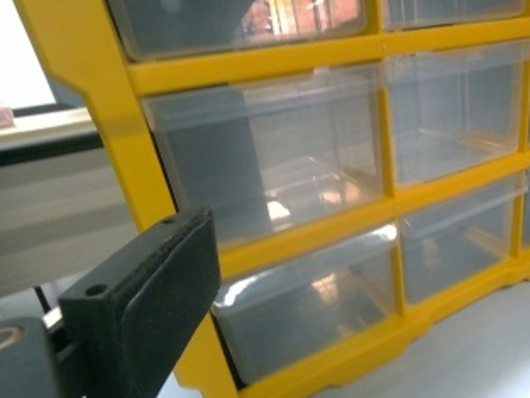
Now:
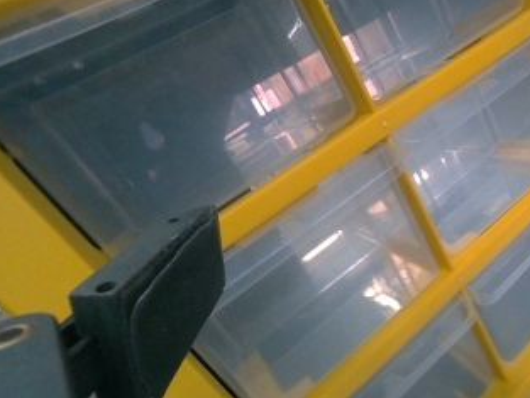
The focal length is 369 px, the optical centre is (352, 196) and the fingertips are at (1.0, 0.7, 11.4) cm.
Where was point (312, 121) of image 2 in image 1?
[320, 31]
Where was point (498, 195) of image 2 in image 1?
[449, 159]
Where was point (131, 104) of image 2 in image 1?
out of view
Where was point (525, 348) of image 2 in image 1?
[428, 298]
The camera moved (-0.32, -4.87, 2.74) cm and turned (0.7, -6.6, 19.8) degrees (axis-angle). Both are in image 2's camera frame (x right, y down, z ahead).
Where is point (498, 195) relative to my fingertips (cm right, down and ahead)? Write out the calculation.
In image 1: (449, 159)
Lens distortion: small
Without the rotation = (449, 159) rotated by (-0.7, 6.6, -19.8) degrees = (477, 123)
Disparity in y = 123 - 195 = -72 px
Pixels from centre = 123 - 196 = -73 px
Depth = (focal length × move down - pixels from centre × move ahead) / disparity = (369 × (-4.87) - (-73) × 2.74) / (-72) = (-1797.03 - (-200.02)) / (-72) = -1597.01 / (-72) = 22.2 cm
Right of the camera = (x - centre x) × depth / focal length = (498 - 352) × 22.2 / 369 = 8.8 cm
Down from the camera = (y - centre y) × depth / focal length = (195 - 196) × 22.2 / 369 = -0.1 cm
Offset = (right, down, depth) - fingertips = (8.8, -0.1, 22.2) - (1.0, 0.7, 11.4) = (7.8, -0.8, 10.8) cm
Between the fingers? no
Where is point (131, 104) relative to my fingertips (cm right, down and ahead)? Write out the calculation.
In image 1: out of view, so can't triangulate
Depth by eye ≈ 12.5 cm
Right of the camera = (x - centre x) × depth / focal length = (131 - 352) × 12.5 / 369 = -7.5 cm
Down from the camera = (y - centre y) × depth / focal length = (104 - 196) × 12.5 / 369 = -3.1 cm
Offset = (right, down, depth) - fingertips = (-7.5, -3.1, 12.5) - (1.0, 0.7, 11.4) = (-8.5, -3.8, 1.1) cm
Between the fingers? no
